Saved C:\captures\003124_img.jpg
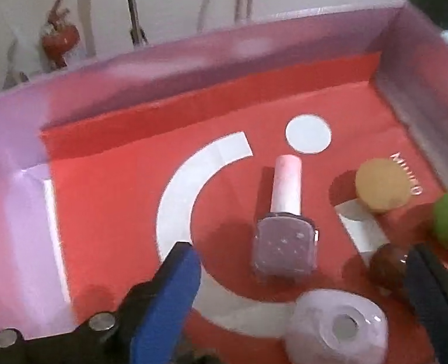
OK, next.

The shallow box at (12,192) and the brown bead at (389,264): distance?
0.226 metres
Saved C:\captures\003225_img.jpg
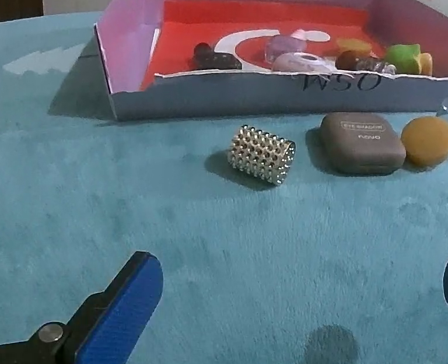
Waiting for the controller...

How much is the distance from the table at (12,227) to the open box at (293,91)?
0.190 metres
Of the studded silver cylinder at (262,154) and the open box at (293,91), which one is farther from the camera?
The open box
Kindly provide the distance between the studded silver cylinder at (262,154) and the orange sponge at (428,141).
0.110 metres
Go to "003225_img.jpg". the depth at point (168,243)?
0.166 metres
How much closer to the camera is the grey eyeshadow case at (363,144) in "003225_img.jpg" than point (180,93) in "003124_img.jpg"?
0.033 metres
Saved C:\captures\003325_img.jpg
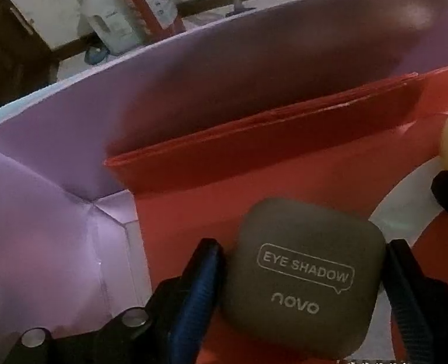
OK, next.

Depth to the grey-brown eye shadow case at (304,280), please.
0.100 metres
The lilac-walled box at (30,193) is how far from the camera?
0.119 metres
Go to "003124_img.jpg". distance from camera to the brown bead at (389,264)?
0.176 metres
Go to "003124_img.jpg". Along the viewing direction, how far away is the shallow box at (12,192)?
0.198 metres
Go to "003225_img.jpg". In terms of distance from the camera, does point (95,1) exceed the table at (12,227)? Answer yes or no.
Yes
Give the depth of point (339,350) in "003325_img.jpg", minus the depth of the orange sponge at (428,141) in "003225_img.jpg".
-0.109 metres
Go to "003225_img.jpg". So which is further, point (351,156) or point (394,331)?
Point (351,156)
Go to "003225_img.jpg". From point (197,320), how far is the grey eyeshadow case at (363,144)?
0.135 metres
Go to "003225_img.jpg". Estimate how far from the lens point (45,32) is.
0.396 metres
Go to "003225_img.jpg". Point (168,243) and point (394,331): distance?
0.107 metres
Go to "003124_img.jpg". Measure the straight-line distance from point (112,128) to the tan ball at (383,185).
0.176 metres
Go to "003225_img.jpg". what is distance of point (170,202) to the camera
0.186 metres
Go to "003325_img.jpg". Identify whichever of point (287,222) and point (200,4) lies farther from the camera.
Point (200,4)
